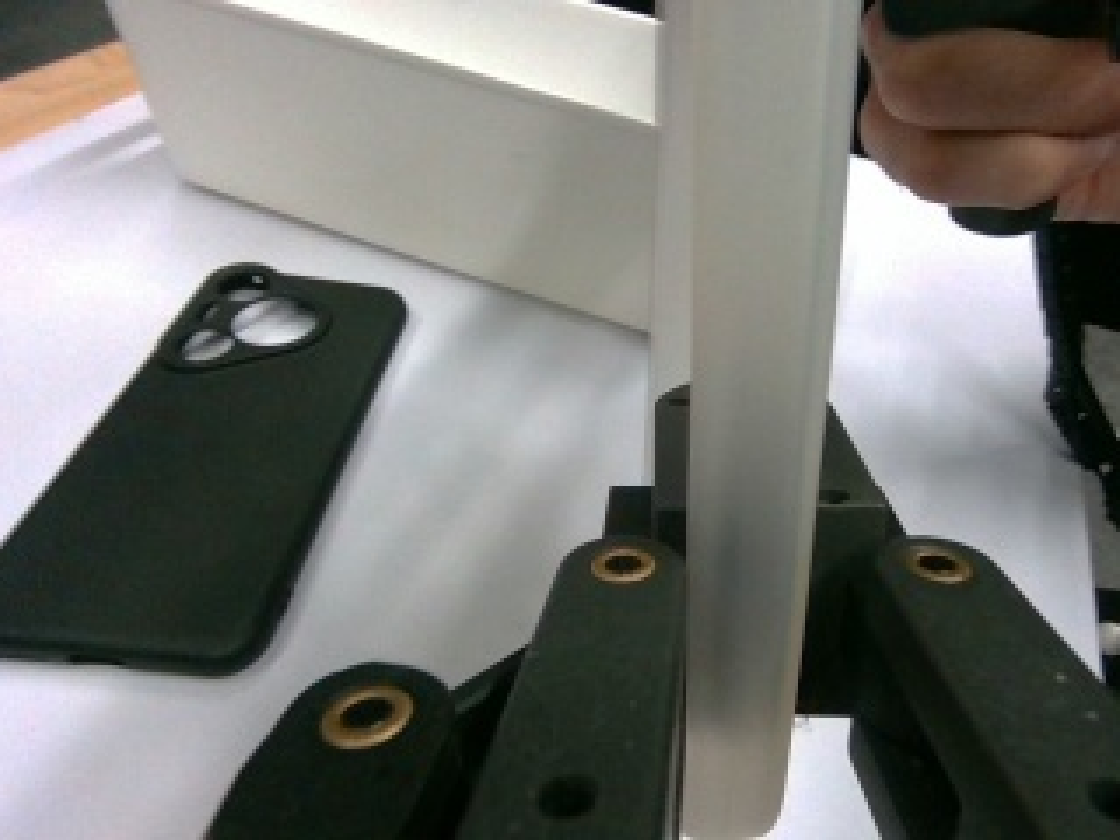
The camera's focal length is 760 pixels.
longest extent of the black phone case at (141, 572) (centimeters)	16
